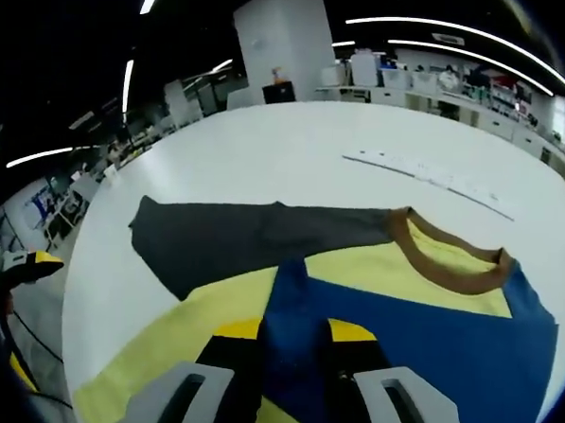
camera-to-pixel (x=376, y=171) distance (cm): 25.8
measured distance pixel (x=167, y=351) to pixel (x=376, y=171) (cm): 31.4
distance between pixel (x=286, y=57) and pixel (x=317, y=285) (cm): 285.0
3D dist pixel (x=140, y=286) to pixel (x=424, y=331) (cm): 26.6
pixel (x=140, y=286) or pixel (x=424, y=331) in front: pixel (x=424, y=331)
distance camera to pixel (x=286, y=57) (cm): 206.8
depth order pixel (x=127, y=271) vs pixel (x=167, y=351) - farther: pixel (x=127, y=271)
